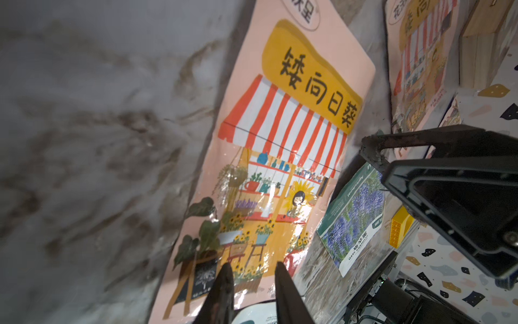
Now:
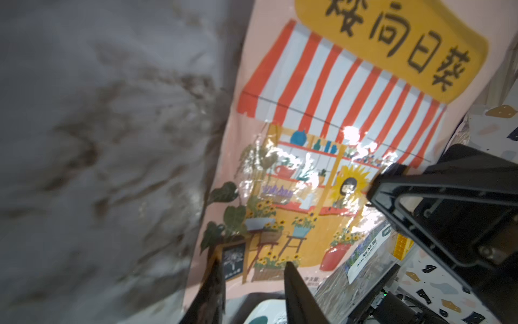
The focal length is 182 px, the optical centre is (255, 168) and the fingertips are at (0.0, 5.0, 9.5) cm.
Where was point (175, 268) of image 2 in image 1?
[145, 290]
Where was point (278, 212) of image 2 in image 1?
[245, 223]
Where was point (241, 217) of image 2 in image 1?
[216, 231]
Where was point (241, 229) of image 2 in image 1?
[214, 243]
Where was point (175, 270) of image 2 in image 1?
[145, 292]
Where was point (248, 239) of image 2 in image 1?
[220, 253]
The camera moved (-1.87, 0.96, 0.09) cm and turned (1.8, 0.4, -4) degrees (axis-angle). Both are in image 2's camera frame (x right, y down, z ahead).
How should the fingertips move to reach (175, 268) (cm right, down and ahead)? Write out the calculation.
In image 1: (145, 290)
Lens distortion: small
With the camera's turn undone = (145, 290) rotated by (-1.8, -0.4, 4) degrees = (132, 291)
Disparity in x = 132 − 175 = -43 px
Pixels from centre = 132 − 255 = -123 px
Depth = (focal length × move right − pixels from centre × move ahead) ÷ disparity = (182 × (-1.87) − (-123) × 0.09) ÷ (-43) = (-340.34 − (-11.07)) ÷ (-43) = -329.27 ÷ (-43) = 7.7 cm
Right of the camera ≈ -3.4 cm
Down from the camera ≈ 3.9 cm
From the fingertips = (right, down, depth) − fingertips = (-3.4, 3.9, 7.7) − (0.0, 5.0, 9.5) = (-3.4, -1.1, -1.8) cm
Between the fingers? no
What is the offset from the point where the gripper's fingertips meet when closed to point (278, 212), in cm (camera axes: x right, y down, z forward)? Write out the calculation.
In image 1: (245, 223)
Lens distortion: small
With the camera's turn undone = (245, 223) rotated by (-1.8, -0.4, 4) degrees = (240, 228)
Disparity in x = 240 − 278 = -38 px
Pixels from centre = 240 − 255 = -15 px
Depth = (focal length × move right − pixels from centre × move ahead) ÷ disparity = (182 × (-1.87) − (-15) × 0.09) ÷ (-38) = (-340.34 − (-1.35)) ÷ (-38) = -338.99 ÷ (-38) = 8.9 cm
Right of the camera ≈ 1.1 cm
Down from the camera ≈ 2.0 cm
From the fingertips = (right, down, depth) − fingertips = (1.1, 2.0, 8.9) − (0.0, 5.0, 9.5) = (1.1, -3.0, -0.6) cm
Between the fingers? no
